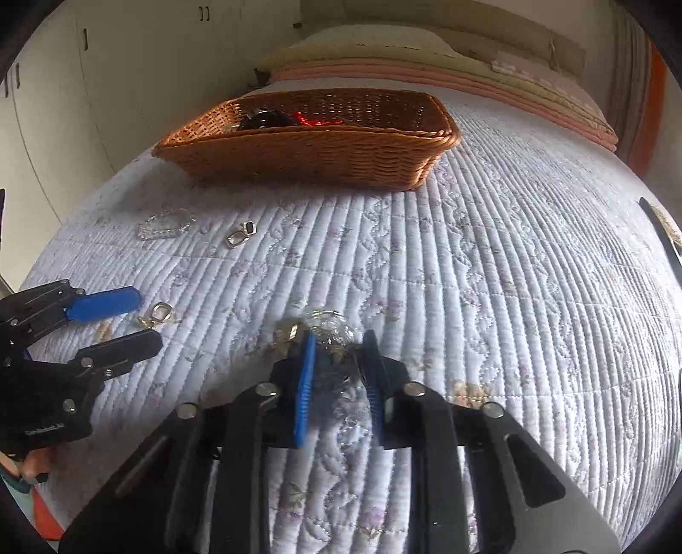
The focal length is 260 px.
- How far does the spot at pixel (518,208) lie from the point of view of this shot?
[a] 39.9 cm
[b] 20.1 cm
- [b] 20.1 cm
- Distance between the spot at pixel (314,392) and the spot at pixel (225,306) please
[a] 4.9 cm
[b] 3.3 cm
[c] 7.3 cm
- [c] 7.3 cm
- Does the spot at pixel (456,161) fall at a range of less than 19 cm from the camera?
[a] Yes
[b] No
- [b] No
